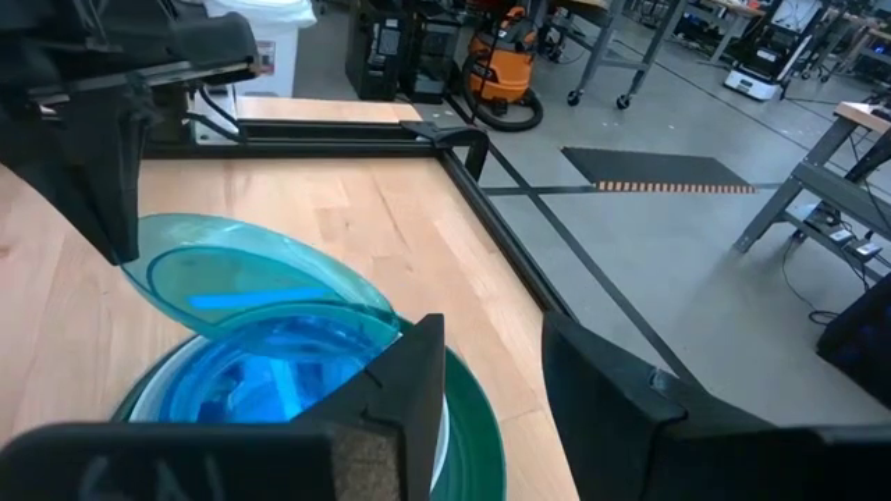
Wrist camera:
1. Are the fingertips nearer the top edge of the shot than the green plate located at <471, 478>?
yes
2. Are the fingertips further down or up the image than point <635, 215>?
down
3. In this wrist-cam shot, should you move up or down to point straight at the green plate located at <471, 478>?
down
